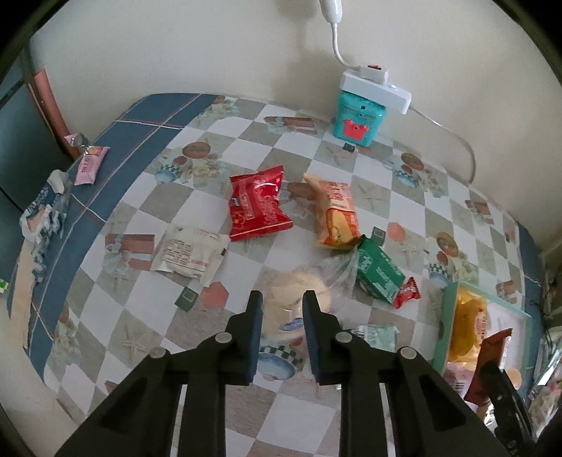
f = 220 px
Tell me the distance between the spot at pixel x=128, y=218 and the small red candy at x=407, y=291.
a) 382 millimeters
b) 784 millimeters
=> a
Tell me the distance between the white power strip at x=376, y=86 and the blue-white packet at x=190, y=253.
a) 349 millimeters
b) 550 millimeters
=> a
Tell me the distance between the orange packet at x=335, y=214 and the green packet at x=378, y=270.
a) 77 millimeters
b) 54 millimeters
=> a
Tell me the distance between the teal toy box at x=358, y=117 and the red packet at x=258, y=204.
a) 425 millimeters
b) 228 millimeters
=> b
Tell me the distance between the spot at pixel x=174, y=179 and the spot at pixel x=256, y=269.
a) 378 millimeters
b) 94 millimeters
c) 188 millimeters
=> c
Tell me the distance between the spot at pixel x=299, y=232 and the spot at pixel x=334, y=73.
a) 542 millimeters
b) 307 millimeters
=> b
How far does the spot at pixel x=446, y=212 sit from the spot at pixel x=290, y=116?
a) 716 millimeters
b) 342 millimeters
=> b
